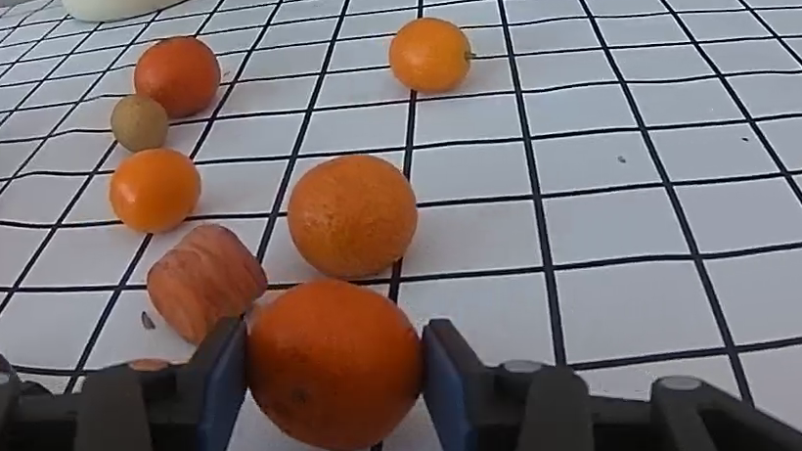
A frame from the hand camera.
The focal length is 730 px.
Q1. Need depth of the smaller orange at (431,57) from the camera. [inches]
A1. Roughly 12.3 in

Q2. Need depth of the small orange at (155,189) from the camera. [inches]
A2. Roughly 10.1 in

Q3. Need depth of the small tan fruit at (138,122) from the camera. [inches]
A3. Roughly 12.3 in

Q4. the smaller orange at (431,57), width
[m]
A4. Roughly 0.037 m

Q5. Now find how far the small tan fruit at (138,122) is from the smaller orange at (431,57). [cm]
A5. Roughly 13.1 cm

